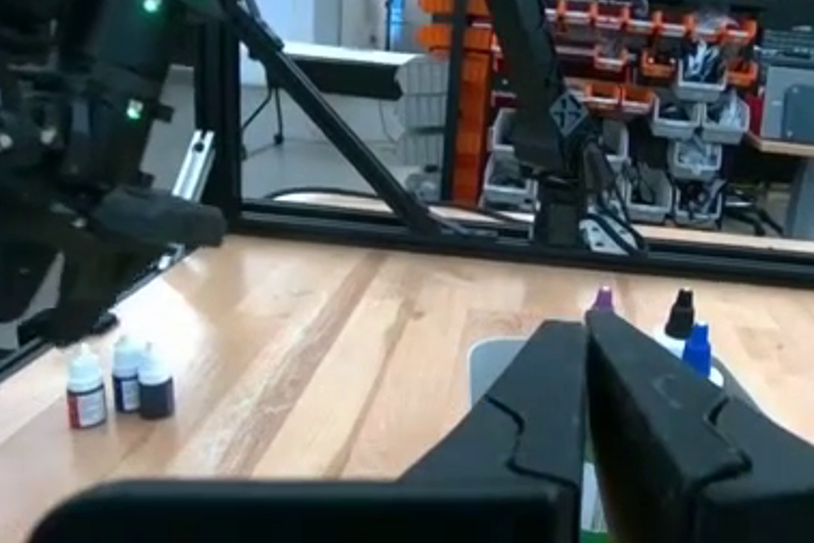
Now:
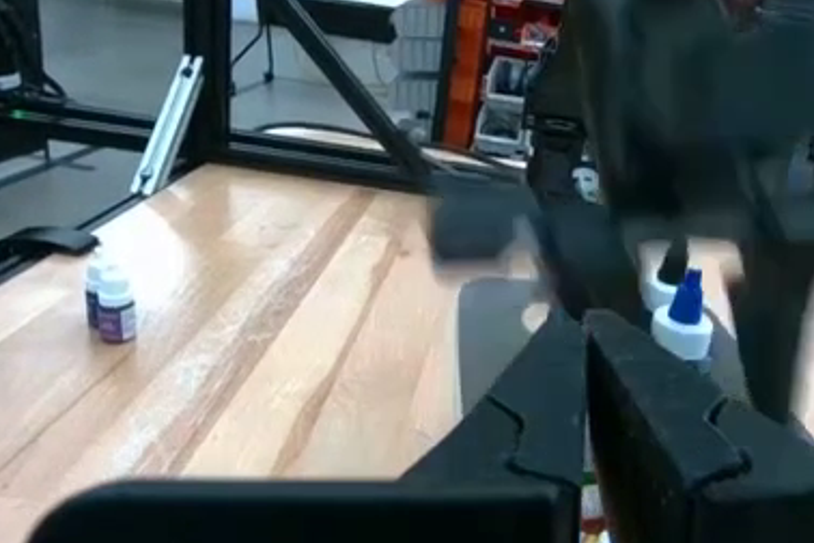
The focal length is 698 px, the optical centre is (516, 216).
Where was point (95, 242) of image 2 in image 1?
[114, 320]
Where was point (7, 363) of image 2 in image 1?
[29, 448]
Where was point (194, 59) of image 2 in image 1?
[206, 134]
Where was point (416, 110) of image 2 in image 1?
[425, 165]
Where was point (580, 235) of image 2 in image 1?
moved
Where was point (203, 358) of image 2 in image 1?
[222, 433]
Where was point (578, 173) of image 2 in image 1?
[585, 224]
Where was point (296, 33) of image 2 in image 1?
[300, 100]
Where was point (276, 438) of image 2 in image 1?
hidden
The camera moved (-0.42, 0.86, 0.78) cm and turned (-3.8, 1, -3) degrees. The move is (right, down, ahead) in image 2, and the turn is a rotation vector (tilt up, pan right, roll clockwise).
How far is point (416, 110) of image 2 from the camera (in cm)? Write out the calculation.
Same point in image 1: (425, 165)
Lens distortion: small
Without the rotation = (425, 165) rotated by (3.8, -1, 3) degrees = (416, 113)
Shift in y = 113 − 110 = 3 px, too small to triangulate
Depth by eye ≈ 277.0 cm
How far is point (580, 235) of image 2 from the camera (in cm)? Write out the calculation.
Same point in image 1: it moved, so can't triangulate
Depth by eye ≈ 22.2 cm
